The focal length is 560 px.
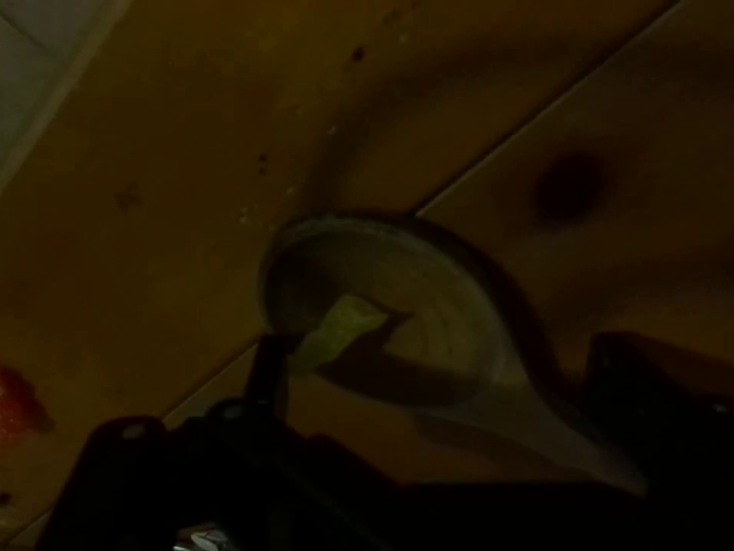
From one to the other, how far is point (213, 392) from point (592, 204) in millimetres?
131

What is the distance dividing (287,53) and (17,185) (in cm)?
8.4

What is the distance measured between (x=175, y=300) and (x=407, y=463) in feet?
0.328

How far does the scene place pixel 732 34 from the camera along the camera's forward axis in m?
0.119

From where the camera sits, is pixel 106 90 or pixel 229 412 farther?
pixel 106 90

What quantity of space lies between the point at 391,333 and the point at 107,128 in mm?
94

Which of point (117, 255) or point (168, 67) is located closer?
point (168, 67)

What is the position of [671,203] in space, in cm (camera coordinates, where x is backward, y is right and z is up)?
(-14.1, 7.4, 1.7)

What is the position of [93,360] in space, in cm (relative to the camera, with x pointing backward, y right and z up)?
(-18.4, -9.2, -2.9)

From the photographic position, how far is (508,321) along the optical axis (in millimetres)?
161

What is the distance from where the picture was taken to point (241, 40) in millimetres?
125

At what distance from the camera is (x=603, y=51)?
0.402 feet

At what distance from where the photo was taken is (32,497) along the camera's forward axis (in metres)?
0.232

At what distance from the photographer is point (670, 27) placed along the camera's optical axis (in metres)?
0.119

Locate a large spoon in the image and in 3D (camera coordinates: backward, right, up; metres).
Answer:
(454, 330), at (-0.161, 0.025, -0.016)

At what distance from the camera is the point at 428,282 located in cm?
15.4

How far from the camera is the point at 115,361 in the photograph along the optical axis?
0.183 meters

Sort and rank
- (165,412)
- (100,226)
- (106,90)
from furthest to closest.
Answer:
1. (165,412)
2. (100,226)
3. (106,90)
